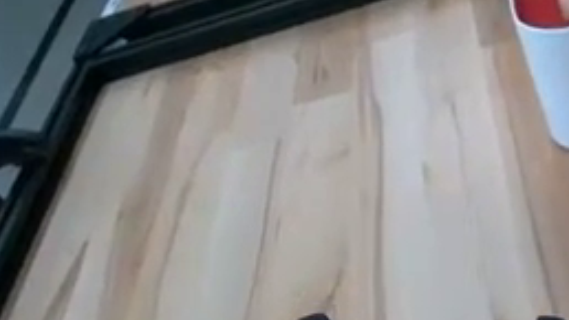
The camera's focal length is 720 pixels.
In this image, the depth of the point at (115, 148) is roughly 551 mm.
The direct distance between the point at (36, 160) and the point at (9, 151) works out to 19 mm.
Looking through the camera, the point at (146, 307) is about 406 mm away.
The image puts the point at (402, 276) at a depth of 348 mm.
